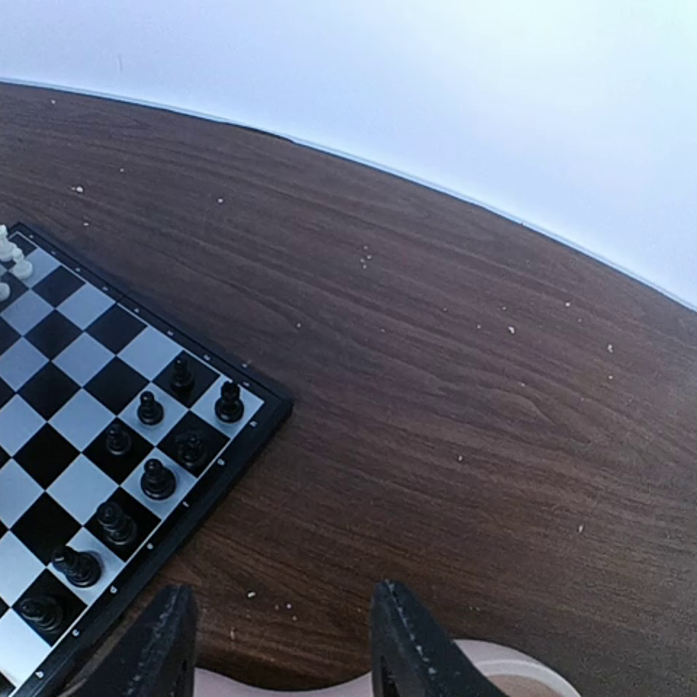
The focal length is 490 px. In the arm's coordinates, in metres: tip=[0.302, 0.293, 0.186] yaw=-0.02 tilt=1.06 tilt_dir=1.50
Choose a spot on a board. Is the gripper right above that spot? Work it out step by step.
Board: pixel (23, 421)
Spot straight below the gripper: (256, 645)
Error right in the picture: about -0.146 m
Error up in the picture: about 0.117 m
Picture right, in the arm's axes = (cos(yaw), sin(yaw)) = (cos(-0.02), sin(-0.02)) = (1.000, -0.020)
Picture up, in the arm's axes = (-sin(yaw), cos(yaw)) = (0.020, 1.000)
Move = error right * picture right + error up * picture up = -0.146 * (1.000, -0.020) + 0.117 * (0.020, 1.000) = (-0.144, 0.120) m
New position = tip + move = (0.302, 0.293) + (-0.144, 0.120) = (0.158, 0.413) m
Length of the move = sqrt((-0.144)^2 + 0.120^2) = 0.187 m
Lined up (within 0.02 m)? 0.187 >= 0.02, so no
